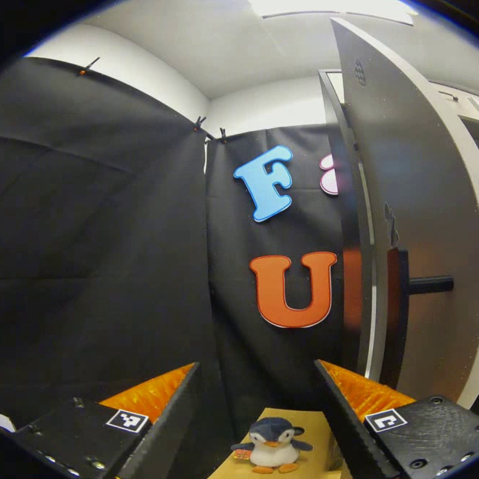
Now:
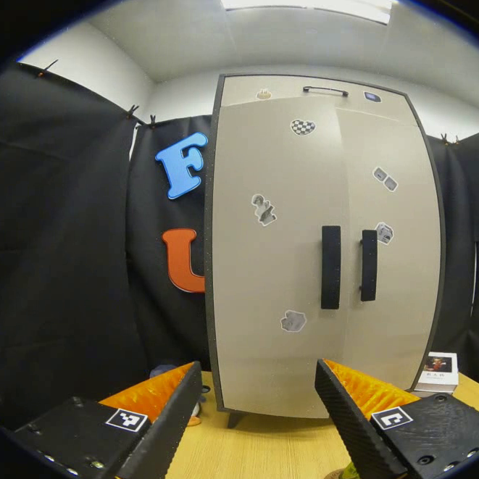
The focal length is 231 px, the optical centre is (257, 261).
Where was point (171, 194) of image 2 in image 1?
[257, 216]
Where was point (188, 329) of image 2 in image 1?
[280, 368]
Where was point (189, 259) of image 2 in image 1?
[283, 290]
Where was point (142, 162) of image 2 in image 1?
[218, 180]
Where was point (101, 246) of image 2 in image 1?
[179, 276]
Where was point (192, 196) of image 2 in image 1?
[283, 217]
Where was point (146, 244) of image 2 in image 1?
[232, 274]
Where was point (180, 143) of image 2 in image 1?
[261, 157]
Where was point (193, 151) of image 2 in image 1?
[277, 166]
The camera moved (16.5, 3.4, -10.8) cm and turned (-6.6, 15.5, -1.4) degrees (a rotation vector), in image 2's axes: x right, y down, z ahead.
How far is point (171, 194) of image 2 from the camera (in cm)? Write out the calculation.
Same point in image 1: (257, 216)
Lens distortion: too large to triangulate
Depth by eye: about 99.4 cm
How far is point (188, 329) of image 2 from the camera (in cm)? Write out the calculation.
Same point in image 1: (280, 368)
Lens distortion: too large to triangulate
Depth by eye: about 103.2 cm
